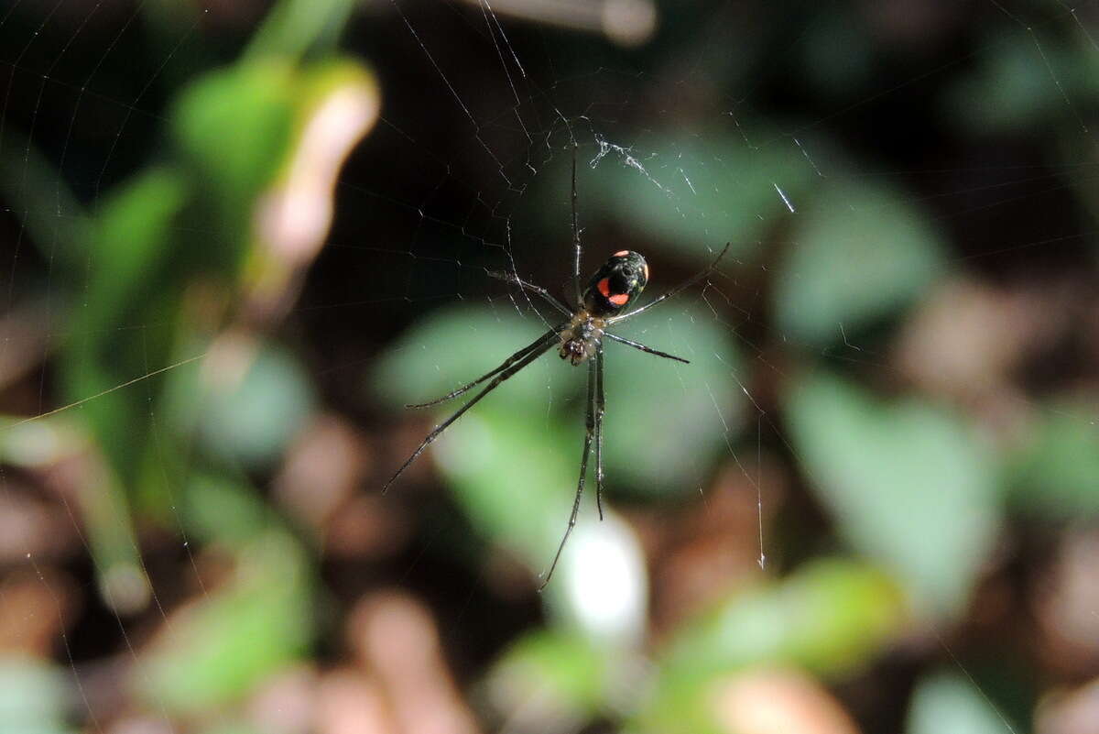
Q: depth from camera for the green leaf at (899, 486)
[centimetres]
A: 16.1
